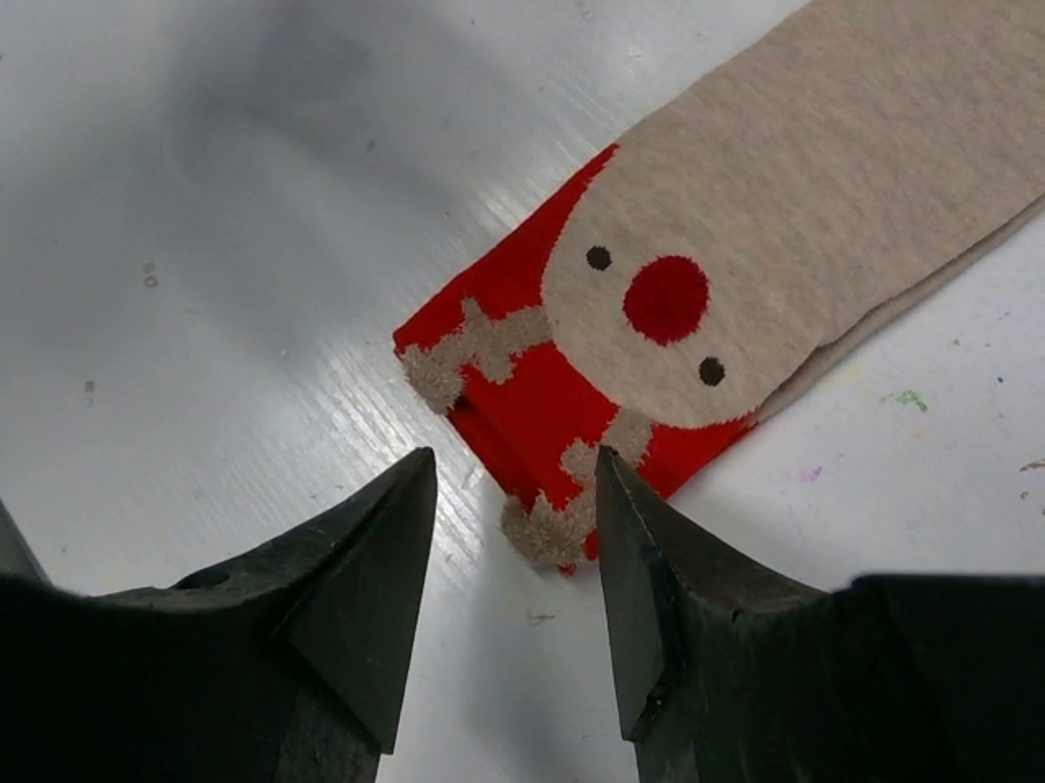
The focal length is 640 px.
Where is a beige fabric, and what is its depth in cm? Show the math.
Position in the image: (846, 159)
Endpoints: (720, 66), (901, 308)
Apparent size = sqrt((901 - 720)**2 + (308 - 66)**2) = 302 px
Actual size ~ 8.0 cm
Depth = focal length * actual size / apparent size = 640 * 8.0 / 302 = 17.0 cm
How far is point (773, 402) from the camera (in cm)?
15.9
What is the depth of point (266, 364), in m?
0.193
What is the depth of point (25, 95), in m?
0.232
